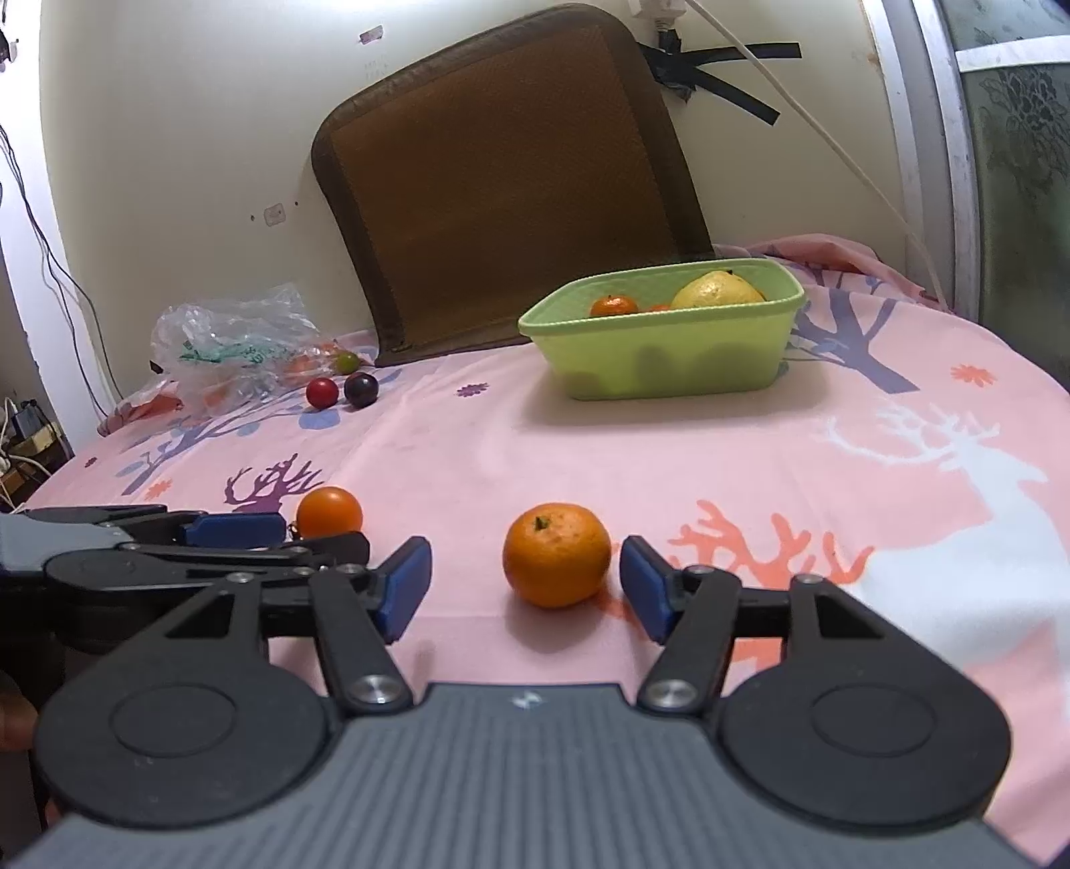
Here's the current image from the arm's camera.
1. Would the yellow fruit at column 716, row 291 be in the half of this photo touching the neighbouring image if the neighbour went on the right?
Yes.
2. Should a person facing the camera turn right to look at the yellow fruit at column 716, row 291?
No.
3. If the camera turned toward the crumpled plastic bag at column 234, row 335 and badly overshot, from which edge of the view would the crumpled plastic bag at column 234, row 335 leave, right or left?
Right.
